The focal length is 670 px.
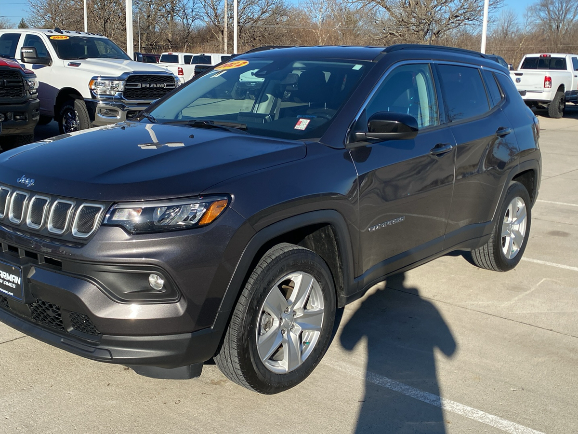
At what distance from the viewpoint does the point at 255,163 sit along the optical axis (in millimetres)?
3268

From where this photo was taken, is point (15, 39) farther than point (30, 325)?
Yes

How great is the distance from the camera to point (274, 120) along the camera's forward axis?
13.0 ft

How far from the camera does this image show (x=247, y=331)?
3.15m

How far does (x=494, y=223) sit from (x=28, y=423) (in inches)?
143

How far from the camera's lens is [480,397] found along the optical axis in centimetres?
357

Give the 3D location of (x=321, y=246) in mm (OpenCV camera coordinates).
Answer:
(178, 165, 3713)

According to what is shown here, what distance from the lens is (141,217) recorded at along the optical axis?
2.88 m

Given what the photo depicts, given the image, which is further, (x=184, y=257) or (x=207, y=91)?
(x=207, y=91)

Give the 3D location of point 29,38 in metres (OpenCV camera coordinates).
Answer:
(-4.97, -3.41, 12.61)

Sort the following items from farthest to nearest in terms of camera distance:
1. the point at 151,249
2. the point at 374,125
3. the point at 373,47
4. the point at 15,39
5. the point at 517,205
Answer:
1. the point at 15,39
2. the point at 517,205
3. the point at 373,47
4. the point at 374,125
5. the point at 151,249

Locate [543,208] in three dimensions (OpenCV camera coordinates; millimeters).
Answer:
(3137, -104, 8316)

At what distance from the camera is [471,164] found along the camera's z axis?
15.6 feet

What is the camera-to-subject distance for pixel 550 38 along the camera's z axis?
5328 centimetres

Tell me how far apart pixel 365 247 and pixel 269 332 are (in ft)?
2.74

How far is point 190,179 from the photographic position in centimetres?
301

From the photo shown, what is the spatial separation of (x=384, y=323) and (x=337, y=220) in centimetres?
121

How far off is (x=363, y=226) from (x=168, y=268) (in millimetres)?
1342

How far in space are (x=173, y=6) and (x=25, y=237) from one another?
52287mm

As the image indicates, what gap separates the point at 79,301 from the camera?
2.88 m

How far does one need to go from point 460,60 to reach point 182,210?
2.92 metres

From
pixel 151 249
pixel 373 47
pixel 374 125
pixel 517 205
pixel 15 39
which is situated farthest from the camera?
pixel 15 39

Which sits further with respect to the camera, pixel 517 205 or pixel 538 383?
pixel 517 205
